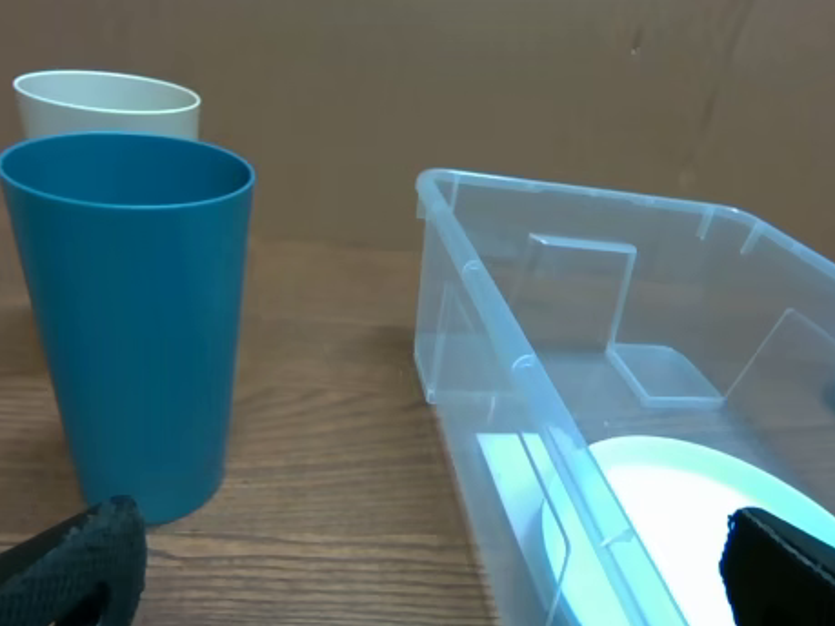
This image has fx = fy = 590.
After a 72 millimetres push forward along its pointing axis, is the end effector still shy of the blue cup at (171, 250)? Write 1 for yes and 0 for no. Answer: 1
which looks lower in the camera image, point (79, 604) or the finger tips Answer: Point (79, 604) is lower in the camera image.
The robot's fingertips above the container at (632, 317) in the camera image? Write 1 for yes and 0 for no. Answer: 0.
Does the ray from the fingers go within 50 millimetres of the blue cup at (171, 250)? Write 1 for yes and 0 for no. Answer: 0
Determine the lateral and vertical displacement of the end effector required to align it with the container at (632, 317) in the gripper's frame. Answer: Move the gripper 162 millimetres to the right and 146 millimetres down.
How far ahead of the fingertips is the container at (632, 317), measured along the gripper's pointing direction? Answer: I'd say 378 millimetres.
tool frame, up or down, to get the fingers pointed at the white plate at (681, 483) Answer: It's down in the gripper's frame.
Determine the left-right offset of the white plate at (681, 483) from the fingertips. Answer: 140 millimetres to the right, more or less.
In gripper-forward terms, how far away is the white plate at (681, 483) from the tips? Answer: 194 millimetres more.
